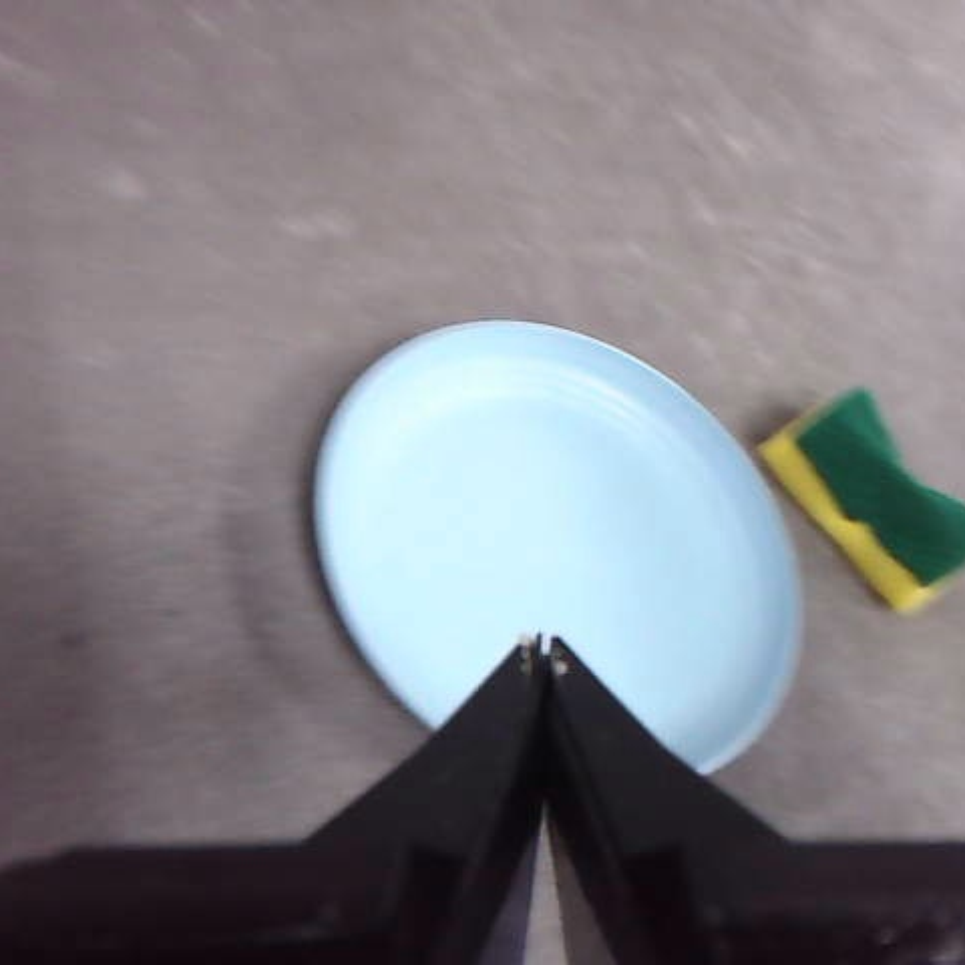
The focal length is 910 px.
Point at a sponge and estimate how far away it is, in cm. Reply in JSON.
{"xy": [903, 531], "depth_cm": 43.6}
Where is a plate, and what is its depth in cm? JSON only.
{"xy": [519, 481], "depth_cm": 37.7}
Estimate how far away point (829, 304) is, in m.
0.559
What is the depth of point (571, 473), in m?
0.391
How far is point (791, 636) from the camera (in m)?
0.364
